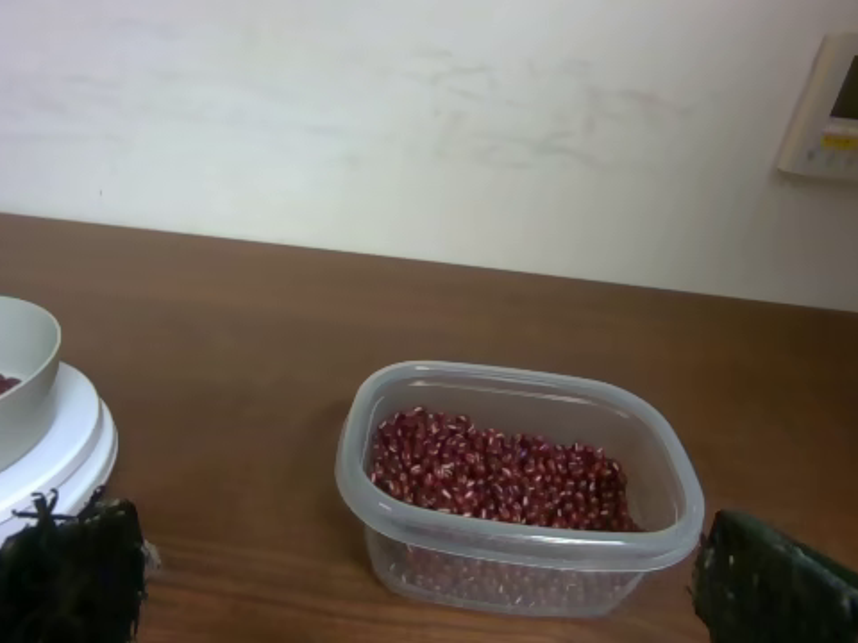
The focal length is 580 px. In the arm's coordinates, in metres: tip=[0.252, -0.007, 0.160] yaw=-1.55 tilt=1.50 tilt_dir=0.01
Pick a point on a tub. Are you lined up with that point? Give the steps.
Tub: pixel (515, 534)
Going straight down, the gripper lands: below the picture
Error right in the picture ≈ 0.042 m
Error up in the picture ≈ 0.090 m
Picture right, in the arm's axes = (cos(yaw), sin(yaw)) = (cos(-1.55), sin(-1.55)) = (0.021, -1.000)
Picture up, in the arm's axes = (-sin(yaw), cos(yaw)) = (1.000, 0.021)
Move = error right · picture right + error up · picture up = 0.042 · (0.021, -1.000) + 0.090 · (1.000, 0.021) = (0.091, -0.040) m
Goal = tip + move = (0.252, -0.007) + (0.091, -0.040) = (0.343, -0.047) m
Distance to move = √(0.091² + (-0.040)²) = 0.099 m
Lined up (within 0.02 m)? 0.099 ≥ 0.02, so no
